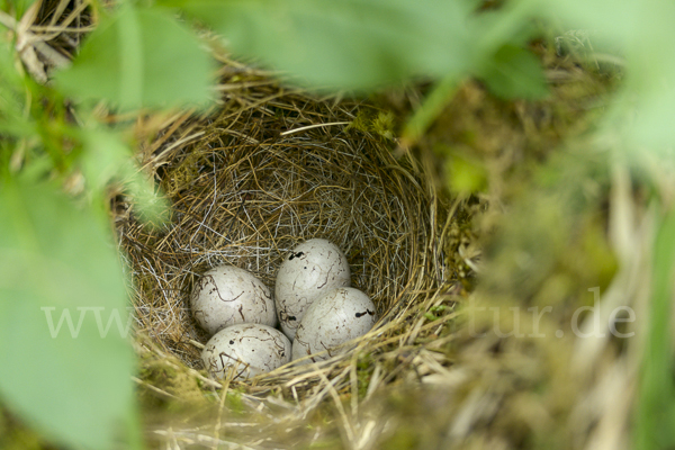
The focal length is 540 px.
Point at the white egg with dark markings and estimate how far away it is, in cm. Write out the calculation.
Location: (307, 279)
Opposite edges: (279, 322), (334, 244)
Size in the image = √((334 − 279)² + (322 − 244)²) = 95 px
Real size ≈ 2.2 cm
Distance = focal length × real size ÷ size in the image = 540 × 2.2 ÷ 95 = 12.5 cm
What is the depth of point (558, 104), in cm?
6.9
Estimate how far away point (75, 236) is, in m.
0.061
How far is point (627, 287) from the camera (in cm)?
5.8
